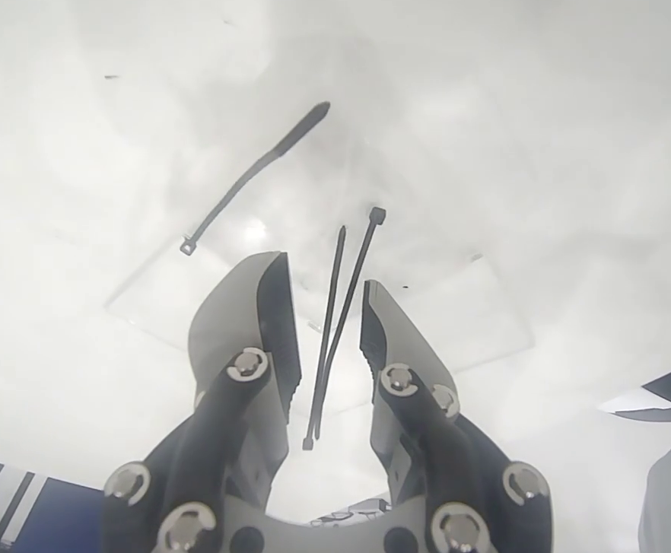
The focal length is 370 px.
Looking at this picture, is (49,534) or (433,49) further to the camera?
(49,534)

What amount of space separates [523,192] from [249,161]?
0.294 feet

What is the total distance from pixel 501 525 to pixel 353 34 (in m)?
0.114

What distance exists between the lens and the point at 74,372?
0.744 ft

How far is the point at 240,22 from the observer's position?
3.65 inches

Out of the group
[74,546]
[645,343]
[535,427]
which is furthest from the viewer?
[74,546]

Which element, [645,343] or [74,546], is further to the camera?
[74,546]

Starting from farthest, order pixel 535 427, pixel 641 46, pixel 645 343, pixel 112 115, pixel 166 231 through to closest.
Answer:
1. pixel 535 427
2. pixel 645 343
3. pixel 166 231
4. pixel 112 115
5. pixel 641 46

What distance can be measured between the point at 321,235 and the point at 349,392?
11.7 centimetres

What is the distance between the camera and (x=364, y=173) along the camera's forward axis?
0.390ft

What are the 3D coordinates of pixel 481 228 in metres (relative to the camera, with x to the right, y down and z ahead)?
(0.052, -0.017, 0.130)

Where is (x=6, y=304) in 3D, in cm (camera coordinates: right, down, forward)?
(-17.5, 1.5, 18.3)

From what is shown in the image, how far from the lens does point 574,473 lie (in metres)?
1.847

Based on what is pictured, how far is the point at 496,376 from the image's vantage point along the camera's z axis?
0.625 ft

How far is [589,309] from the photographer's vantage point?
15.2 cm

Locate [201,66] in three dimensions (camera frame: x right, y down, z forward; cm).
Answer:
(-3.7, -5.8, 10.0)

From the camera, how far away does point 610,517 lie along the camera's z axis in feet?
7.338

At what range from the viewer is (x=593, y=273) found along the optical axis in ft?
0.456

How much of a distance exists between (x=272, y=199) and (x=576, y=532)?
11.736ft

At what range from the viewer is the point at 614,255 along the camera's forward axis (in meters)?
0.132

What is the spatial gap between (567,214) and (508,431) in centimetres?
16.7

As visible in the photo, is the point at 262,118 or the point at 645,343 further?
the point at 645,343

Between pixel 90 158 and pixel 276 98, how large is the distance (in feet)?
0.230
